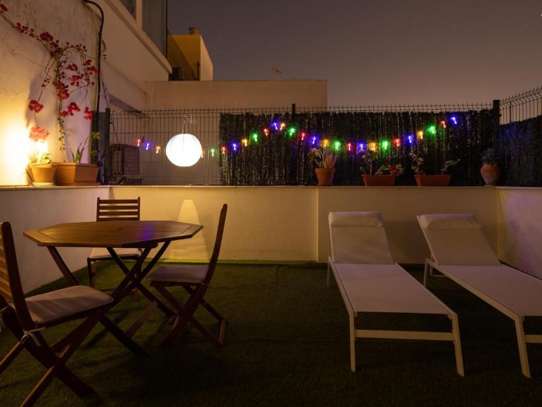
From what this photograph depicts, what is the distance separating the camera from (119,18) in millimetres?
7706

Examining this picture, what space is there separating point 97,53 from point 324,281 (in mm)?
6055

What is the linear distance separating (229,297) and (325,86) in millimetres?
7672

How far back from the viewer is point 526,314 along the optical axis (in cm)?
241

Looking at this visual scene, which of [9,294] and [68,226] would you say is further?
[68,226]

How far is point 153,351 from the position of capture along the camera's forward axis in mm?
2561

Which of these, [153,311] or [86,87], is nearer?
[153,311]

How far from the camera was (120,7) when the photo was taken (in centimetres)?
759

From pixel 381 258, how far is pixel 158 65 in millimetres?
9808

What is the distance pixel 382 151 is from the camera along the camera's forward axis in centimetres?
596

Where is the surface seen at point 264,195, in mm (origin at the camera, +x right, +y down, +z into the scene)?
(-103, -139, 5273)

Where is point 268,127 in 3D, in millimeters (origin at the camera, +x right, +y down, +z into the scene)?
(-56, -1490, 6294)

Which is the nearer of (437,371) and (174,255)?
(437,371)

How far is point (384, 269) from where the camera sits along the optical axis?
3.55 metres

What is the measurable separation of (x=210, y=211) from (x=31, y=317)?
3.54 meters

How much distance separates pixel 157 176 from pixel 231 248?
371cm

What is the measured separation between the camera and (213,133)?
702 cm

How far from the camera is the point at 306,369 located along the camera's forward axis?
2.35 metres

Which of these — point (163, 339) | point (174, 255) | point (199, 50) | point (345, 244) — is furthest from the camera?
point (199, 50)

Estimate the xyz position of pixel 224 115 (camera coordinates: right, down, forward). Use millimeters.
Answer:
(-953, -1797, 6529)

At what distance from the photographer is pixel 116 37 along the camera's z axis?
7520mm

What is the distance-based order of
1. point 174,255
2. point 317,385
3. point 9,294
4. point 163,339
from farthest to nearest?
point 174,255 → point 163,339 → point 317,385 → point 9,294

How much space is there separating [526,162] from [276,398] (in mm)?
4920
